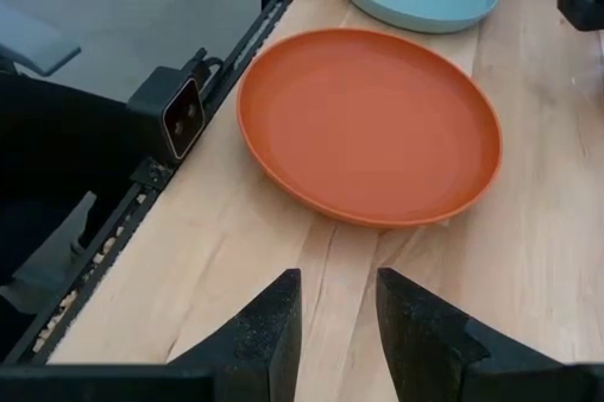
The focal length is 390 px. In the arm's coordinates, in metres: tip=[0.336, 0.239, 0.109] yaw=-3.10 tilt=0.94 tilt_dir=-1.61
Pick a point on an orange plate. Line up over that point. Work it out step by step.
Orange plate: at (369, 119)
Where the gripper would land: (304, 369)
Error right in the picture ≈ 0.049 m
Error up in the picture ≈ 0.185 m
Picture right, in the arm's axes = (cos(yaw), sin(yaw)) = (cos(-3.10), sin(-3.10)) = (-0.999, -0.042)
Picture up, in the arm's axes = (-sin(yaw), cos(yaw)) = (0.042, -0.999)
Move = error right · picture right + error up · picture up = 0.049 · (-0.999, -0.042) + 0.185 · (0.042, -0.999) = (-0.041, -0.187) m
Goal = tip + move = (0.336, 0.239) + (-0.041, -0.187) = (0.295, 0.052) m
Distance to move = √((-0.041)² + (-0.187)²) = 0.191 m
Lined up to begin with (within 0.02 m)? 0.191 ≥ 0.02, so no
